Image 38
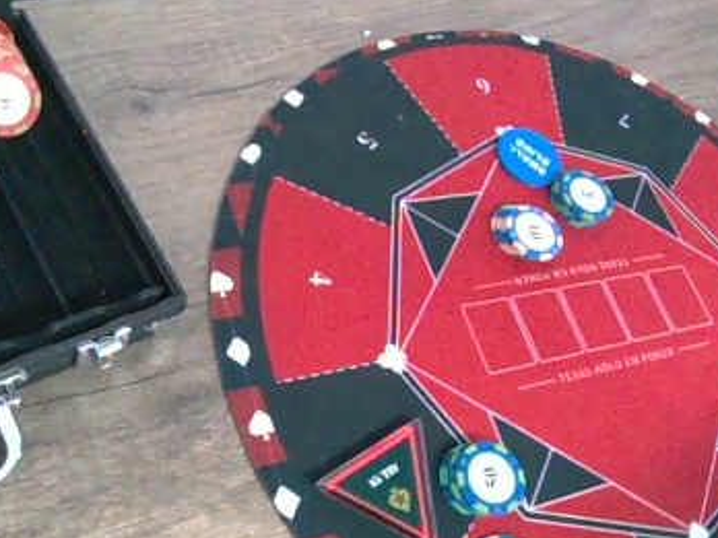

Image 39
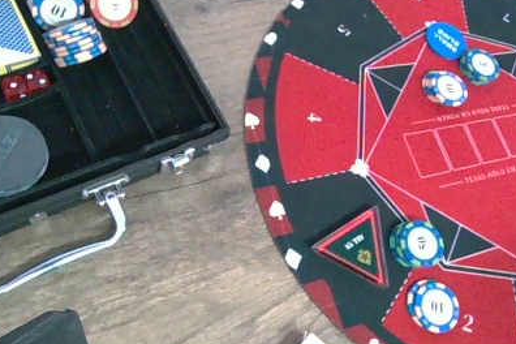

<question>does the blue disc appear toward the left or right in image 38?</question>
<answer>right</answer>
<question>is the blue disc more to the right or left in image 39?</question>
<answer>right</answer>
